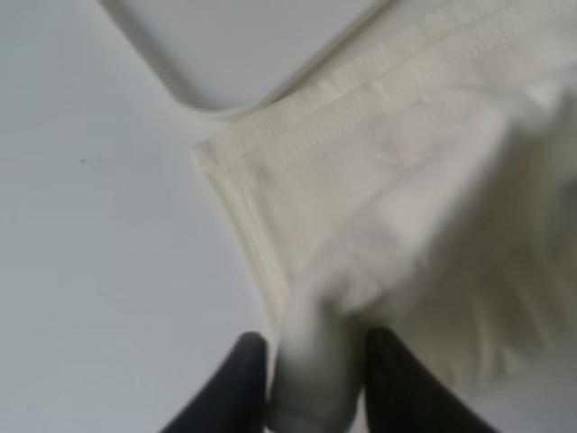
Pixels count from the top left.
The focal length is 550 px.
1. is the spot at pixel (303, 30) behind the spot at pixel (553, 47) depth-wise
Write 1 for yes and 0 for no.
1
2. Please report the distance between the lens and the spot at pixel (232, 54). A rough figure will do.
Approx. 26 centimetres
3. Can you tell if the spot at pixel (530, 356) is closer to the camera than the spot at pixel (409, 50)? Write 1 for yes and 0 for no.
1
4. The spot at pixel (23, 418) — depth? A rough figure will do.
Approx. 24 centimetres
